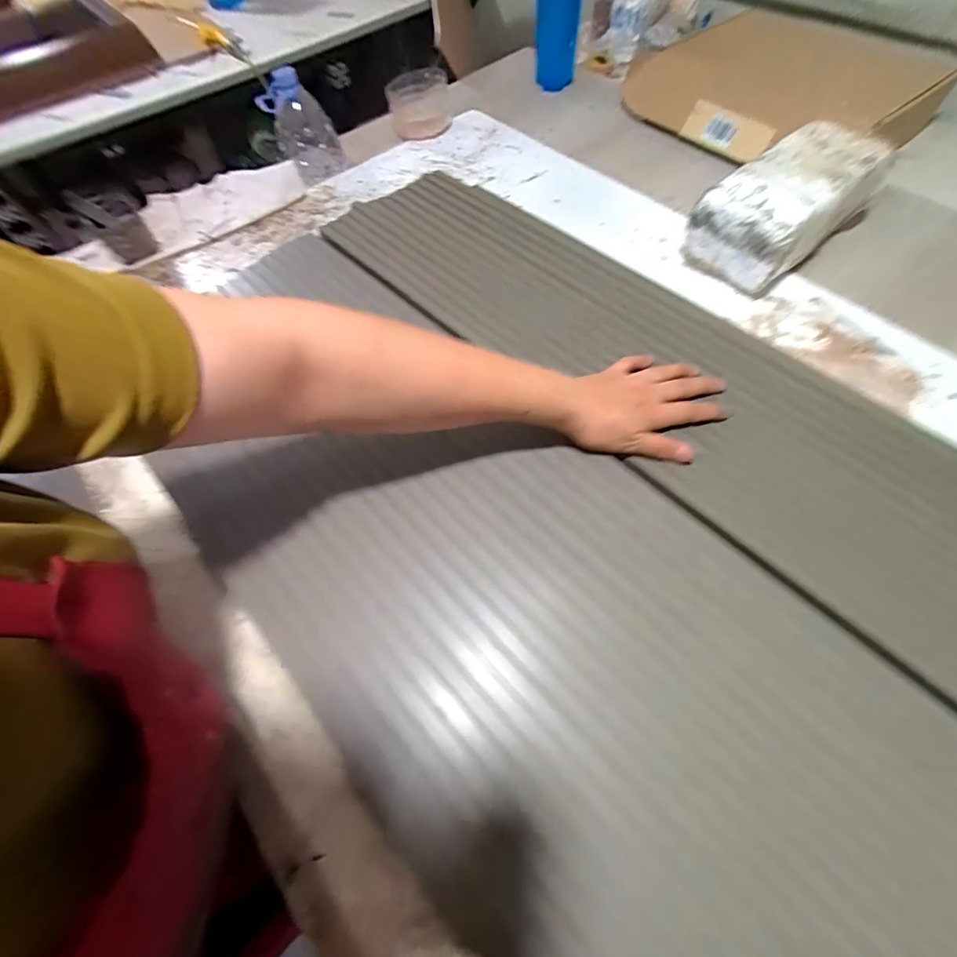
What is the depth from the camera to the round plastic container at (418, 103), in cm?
79.5
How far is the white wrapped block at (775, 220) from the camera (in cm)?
54.6
